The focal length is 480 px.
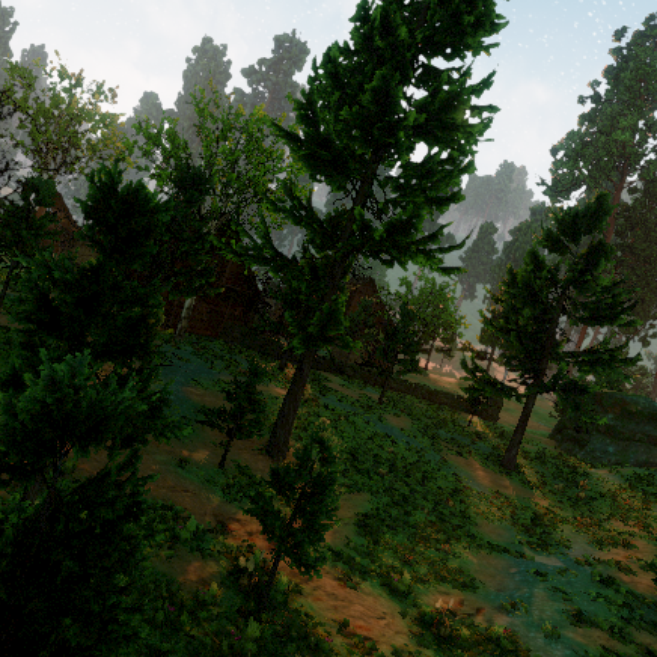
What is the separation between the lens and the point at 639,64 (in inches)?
2500

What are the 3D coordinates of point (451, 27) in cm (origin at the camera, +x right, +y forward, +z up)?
(394, 1514, 973)

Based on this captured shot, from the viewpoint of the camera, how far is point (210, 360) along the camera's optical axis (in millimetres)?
24359

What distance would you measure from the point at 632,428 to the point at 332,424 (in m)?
20.4

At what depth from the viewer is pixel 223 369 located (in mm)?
24215

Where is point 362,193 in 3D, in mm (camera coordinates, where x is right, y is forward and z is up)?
(1191, 17141, 4894)

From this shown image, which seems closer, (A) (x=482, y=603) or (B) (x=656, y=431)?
(A) (x=482, y=603)

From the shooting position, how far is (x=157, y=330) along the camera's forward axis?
8.01 meters

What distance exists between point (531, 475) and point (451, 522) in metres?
8.84

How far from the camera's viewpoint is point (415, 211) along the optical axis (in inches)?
566

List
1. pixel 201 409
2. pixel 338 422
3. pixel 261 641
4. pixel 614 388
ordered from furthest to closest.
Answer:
pixel 614 388
pixel 338 422
pixel 201 409
pixel 261 641

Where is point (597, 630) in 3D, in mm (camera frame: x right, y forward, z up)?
(6329, 12389, -7100)

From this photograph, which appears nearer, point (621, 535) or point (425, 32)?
point (425, 32)

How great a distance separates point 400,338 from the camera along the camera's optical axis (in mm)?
28448

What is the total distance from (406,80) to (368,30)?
2.33 meters

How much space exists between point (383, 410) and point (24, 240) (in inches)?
782

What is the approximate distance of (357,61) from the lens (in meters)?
15.6

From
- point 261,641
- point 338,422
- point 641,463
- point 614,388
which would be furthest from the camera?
point 614,388

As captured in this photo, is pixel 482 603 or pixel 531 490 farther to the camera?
pixel 531 490

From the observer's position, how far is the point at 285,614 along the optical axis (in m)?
9.57

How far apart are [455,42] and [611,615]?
676 inches

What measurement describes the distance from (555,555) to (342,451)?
326 inches

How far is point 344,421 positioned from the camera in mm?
24154
